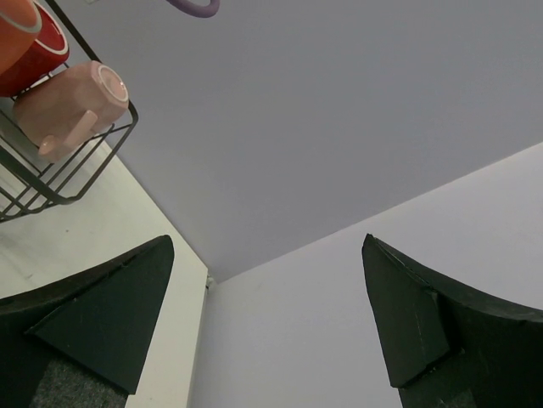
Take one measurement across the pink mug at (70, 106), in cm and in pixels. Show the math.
Real size ≈ 12.7 cm
Opposite edges: (27, 136), (117, 75)
Apparent size = √((117 − 27)² + (136 − 75)²) = 109 px
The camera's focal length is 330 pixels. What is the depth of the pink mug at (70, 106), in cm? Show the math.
Distance from the camera = focal length × real size / apparent size = 330 × 12.7 / 109 = 38.4 cm
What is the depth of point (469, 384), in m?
0.07
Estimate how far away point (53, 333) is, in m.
0.07
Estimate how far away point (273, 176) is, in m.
0.64
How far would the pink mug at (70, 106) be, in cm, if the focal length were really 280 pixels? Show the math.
Distance from the camera = focal length × real size / apparent size = 280 × 12.7 / 109 = 32.6 cm
